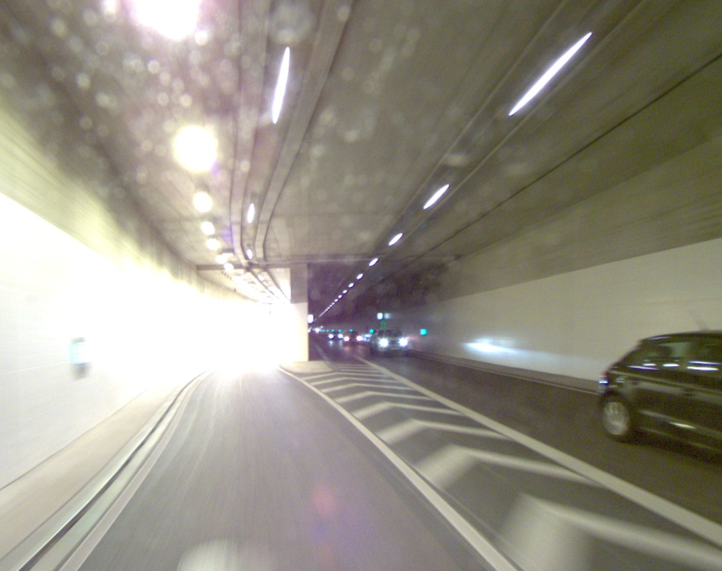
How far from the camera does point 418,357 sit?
31.2 metres

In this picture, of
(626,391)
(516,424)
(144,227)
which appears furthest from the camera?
(144,227)

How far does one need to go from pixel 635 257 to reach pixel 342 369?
13.6 m

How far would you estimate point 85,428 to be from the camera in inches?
267

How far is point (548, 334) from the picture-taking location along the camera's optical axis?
645 inches

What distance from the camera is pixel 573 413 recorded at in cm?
762

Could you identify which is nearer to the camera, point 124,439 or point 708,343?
point 124,439

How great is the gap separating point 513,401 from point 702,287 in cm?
430

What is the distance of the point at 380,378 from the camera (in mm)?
18697

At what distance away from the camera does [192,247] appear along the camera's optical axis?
18.4 m

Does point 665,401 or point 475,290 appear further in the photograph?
point 475,290

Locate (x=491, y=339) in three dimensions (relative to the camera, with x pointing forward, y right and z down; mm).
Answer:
(20971, 5048, 2277)

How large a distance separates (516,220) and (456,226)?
65.3 inches

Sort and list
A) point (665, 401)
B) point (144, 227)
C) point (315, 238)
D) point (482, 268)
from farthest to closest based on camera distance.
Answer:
1. point (482, 268)
2. point (315, 238)
3. point (144, 227)
4. point (665, 401)

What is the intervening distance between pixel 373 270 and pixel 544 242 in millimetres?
10536

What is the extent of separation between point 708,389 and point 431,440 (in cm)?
351

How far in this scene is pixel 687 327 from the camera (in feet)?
36.1

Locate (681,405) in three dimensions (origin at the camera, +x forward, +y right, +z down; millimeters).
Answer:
(5846, 3318, 1329)

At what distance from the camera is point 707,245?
10.7 metres

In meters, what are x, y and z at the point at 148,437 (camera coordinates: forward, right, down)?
(7.22, -3.53, 2.51)

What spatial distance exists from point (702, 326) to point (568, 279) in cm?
494

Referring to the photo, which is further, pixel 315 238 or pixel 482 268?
pixel 482 268

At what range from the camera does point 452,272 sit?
26.7 meters
